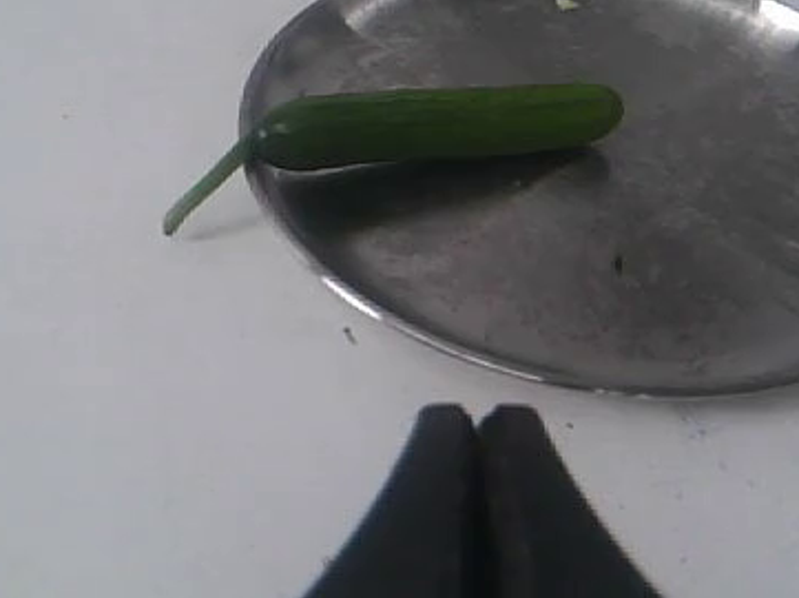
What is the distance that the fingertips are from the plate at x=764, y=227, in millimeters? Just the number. 254
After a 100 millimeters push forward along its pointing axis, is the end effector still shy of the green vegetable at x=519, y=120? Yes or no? Yes.
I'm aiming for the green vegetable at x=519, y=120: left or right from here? right
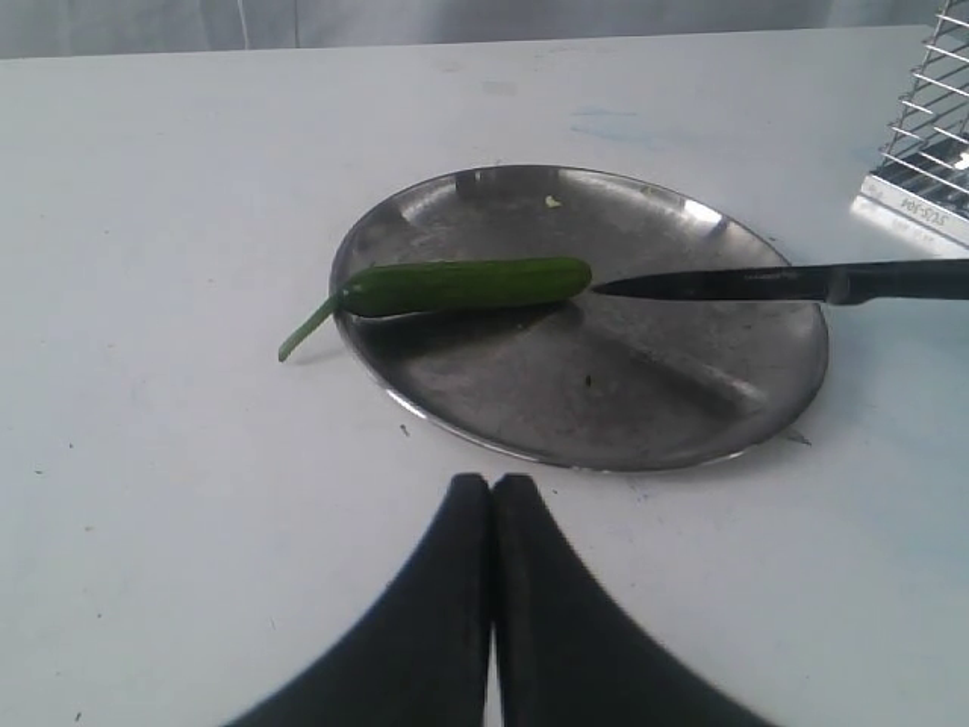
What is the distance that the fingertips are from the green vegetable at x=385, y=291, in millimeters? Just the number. 228
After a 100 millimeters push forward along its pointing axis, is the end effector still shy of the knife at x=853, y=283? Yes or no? Yes.
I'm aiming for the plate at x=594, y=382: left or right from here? right
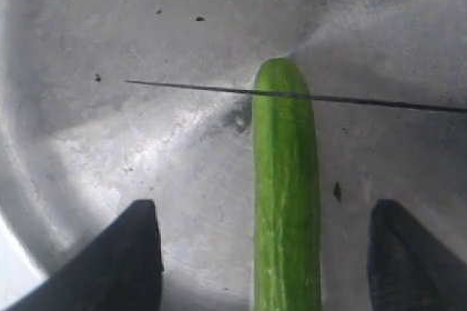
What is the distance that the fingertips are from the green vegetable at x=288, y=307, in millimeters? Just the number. 77
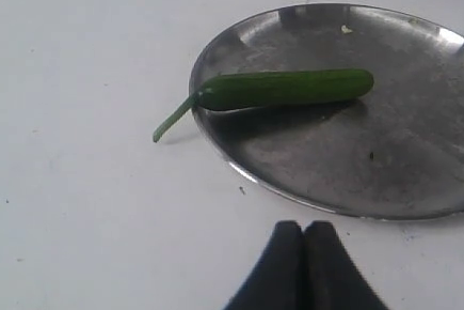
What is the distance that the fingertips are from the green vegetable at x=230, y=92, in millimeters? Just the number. 228
